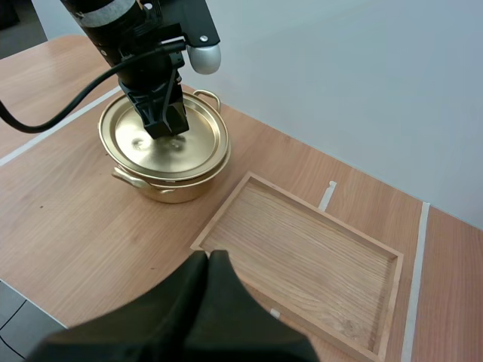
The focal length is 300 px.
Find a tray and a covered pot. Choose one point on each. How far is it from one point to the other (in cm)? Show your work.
Tray: pixel (235, 215), depth ≈ 43.1 cm
Covered pot: pixel (167, 185), depth ≈ 36.8 cm
Offset in the image plane ≈ 9.4 cm
Depth offset = 43.1 − 36.8 = 6.3 cm
Straight-line distance = √(offset in the image plane² + depth offset²) = √(9.4² + 6.3²) = 11.3 cm
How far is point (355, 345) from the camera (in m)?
0.334
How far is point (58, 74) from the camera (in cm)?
57.0
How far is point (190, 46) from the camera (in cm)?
27.9
